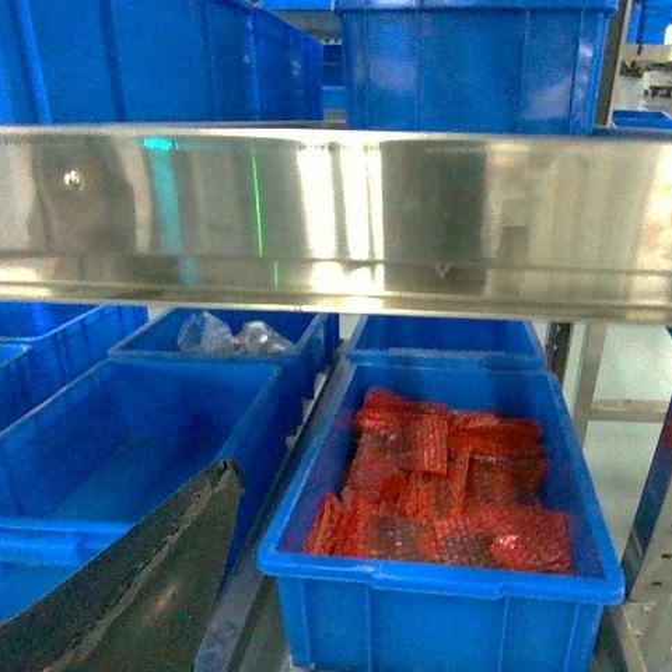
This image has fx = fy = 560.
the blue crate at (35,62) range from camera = 0.373 m.
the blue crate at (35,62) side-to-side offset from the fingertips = 0.265 m left.
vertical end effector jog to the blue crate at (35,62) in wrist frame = 0.049 m up.
